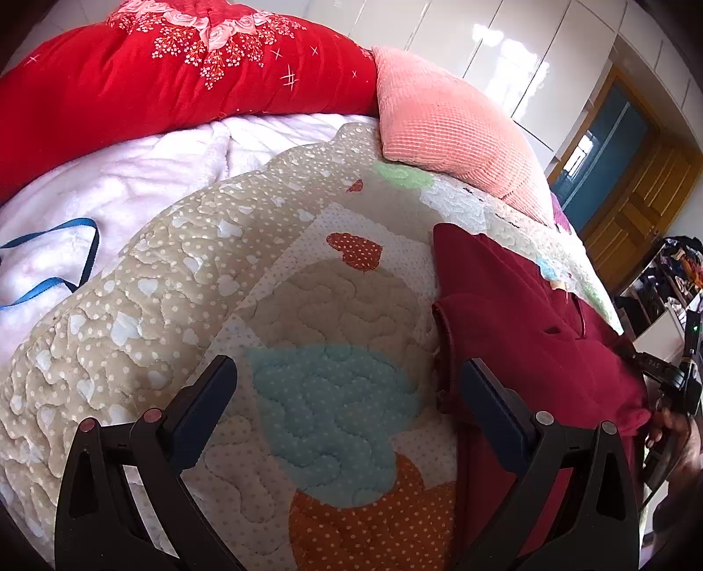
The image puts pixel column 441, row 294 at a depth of 19.9cm.
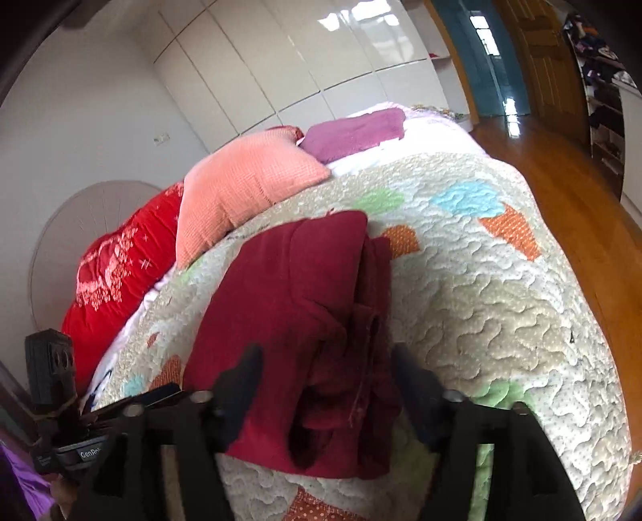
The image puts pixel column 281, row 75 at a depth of 136.2cm.
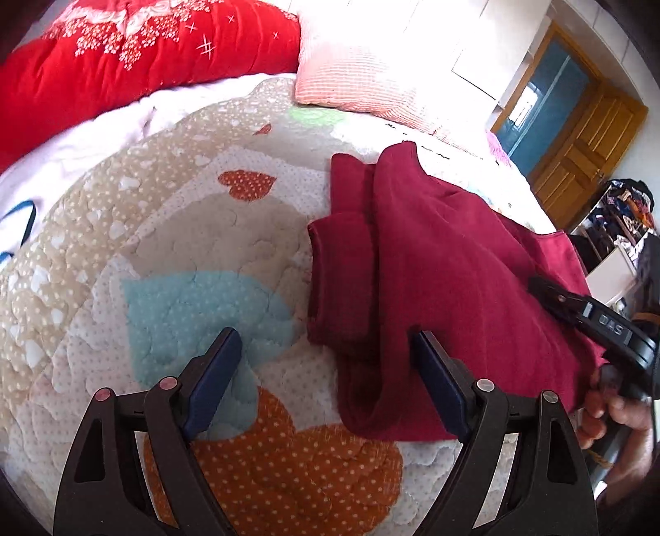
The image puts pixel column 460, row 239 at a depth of 14.8cm.
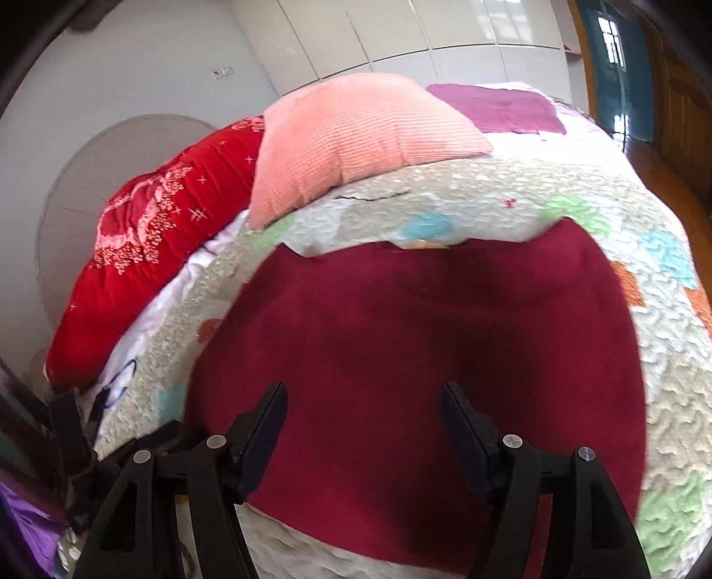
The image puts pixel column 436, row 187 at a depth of 33.3cm.
